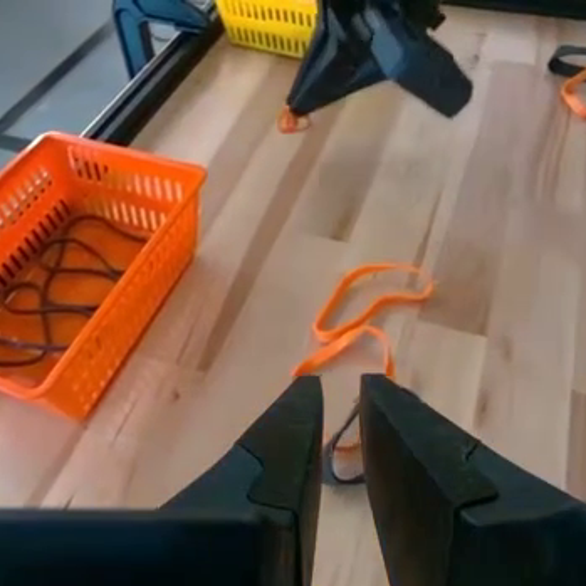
The arm's lateral step to align the jaws with the orange basket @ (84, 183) is 14.2 cm to the left.
In the gripper frame, the vertical correction needed to align with the orange basket is 1.2 cm up.
Along where the gripper points, the separation between its tips and the orange basket is 24.5 cm.
